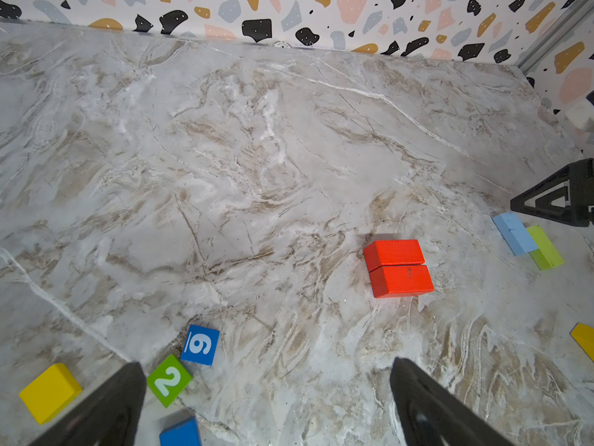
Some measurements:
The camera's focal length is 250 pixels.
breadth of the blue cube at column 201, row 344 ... 2.9cm
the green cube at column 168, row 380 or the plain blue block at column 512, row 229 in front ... The green cube
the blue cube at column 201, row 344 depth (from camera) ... 24.1cm
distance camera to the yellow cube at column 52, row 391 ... 20.8cm
